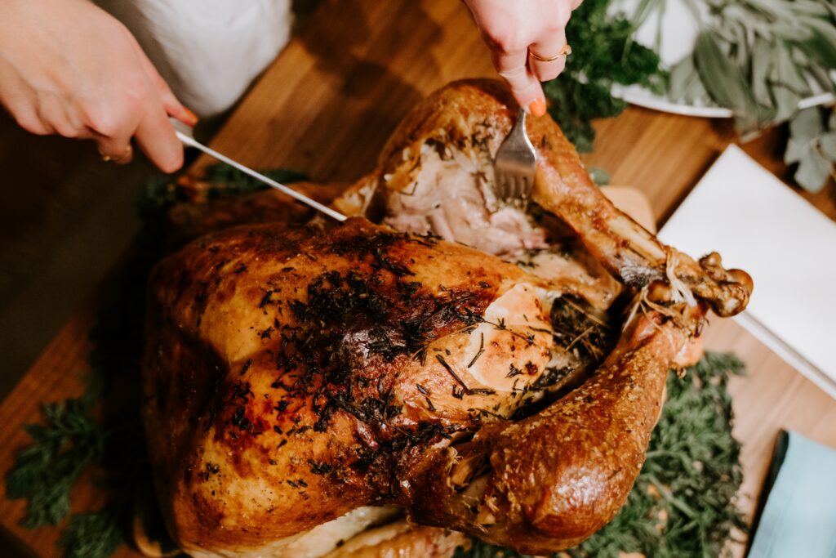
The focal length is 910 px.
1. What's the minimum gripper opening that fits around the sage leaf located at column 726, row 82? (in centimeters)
2.7 cm
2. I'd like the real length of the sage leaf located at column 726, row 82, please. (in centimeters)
7.6 cm
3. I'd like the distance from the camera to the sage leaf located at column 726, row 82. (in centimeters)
62.7 cm
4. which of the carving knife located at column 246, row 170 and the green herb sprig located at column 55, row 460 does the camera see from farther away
The green herb sprig
